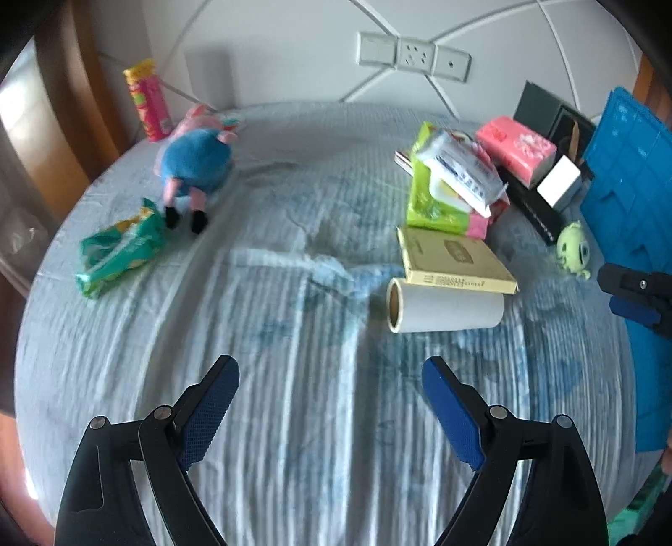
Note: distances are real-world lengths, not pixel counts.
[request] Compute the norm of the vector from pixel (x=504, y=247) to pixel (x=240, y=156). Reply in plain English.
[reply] About 16.4 inches.
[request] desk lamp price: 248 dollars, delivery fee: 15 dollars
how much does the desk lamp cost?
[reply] 248 dollars
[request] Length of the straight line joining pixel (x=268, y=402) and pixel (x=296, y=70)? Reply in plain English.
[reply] Close to 24.0 inches.
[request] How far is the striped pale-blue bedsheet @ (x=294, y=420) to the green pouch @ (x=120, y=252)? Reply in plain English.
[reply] It comes to 10.2 inches.
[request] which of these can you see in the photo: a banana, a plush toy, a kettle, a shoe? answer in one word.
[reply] plush
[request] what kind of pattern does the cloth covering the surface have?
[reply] stripes running lengthwise
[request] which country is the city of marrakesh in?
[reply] marrakesh is in morocco.
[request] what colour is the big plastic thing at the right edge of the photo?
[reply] bright blue
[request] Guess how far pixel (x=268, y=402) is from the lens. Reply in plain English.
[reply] About 7.6 inches from the camera.
